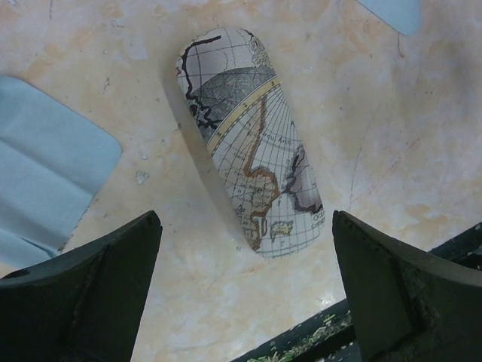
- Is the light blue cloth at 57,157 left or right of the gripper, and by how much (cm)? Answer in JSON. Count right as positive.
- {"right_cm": -12.3}
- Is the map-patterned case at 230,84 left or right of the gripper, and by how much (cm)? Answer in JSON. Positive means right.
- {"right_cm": -1.1}
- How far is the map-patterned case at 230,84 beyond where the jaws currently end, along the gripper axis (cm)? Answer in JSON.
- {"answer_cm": 7.7}
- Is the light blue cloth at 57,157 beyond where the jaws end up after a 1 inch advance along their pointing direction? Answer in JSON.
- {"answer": true}
